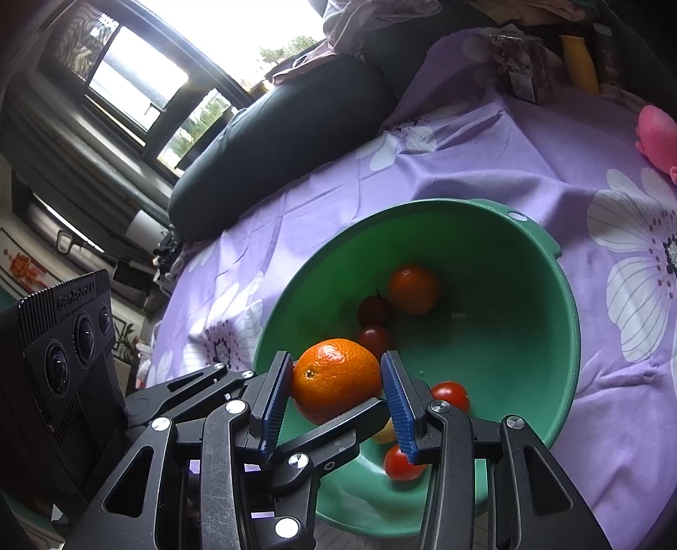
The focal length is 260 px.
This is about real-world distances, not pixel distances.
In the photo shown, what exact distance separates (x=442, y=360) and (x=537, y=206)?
156mm

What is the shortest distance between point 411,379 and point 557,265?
8.6cm

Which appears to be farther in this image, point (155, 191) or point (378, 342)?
point (155, 191)

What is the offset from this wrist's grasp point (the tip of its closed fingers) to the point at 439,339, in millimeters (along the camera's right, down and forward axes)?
(77, 1, 58)

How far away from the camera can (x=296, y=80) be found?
42.7 centimetres

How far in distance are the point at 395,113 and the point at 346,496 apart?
1.817 feet

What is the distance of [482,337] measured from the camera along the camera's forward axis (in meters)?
0.164

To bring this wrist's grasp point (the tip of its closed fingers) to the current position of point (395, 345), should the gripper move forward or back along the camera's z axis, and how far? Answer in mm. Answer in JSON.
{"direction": "forward", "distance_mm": 78}

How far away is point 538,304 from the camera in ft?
0.366

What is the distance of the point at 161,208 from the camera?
1148mm

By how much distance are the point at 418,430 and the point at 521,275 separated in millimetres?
110

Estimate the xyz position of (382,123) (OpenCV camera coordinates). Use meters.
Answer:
(0.090, -0.334, 0.437)

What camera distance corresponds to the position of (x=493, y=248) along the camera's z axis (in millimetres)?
139

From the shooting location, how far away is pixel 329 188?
1.363 ft

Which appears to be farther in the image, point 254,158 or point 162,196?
point 162,196

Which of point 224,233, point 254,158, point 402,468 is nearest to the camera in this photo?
point 402,468

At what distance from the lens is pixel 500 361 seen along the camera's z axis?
0.148m

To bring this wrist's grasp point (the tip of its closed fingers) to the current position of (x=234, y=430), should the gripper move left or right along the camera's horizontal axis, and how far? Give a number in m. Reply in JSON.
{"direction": "left", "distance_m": 0.033}

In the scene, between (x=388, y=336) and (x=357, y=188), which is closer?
(x=388, y=336)

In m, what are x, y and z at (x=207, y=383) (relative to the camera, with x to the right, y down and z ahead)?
(-0.078, 0.056, 0.136)

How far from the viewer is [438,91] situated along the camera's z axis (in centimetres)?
33.7

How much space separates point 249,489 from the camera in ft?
0.210

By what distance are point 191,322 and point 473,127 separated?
575 mm

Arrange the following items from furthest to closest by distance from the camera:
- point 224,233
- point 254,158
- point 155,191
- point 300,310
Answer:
point 155,191 → point 224,233 → point 254,158 → point 300,310

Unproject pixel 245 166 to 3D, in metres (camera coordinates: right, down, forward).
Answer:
(-0.221, -0.300, 0.549)

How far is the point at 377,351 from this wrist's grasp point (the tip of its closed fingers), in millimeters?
78

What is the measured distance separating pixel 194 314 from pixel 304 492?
1.641ft
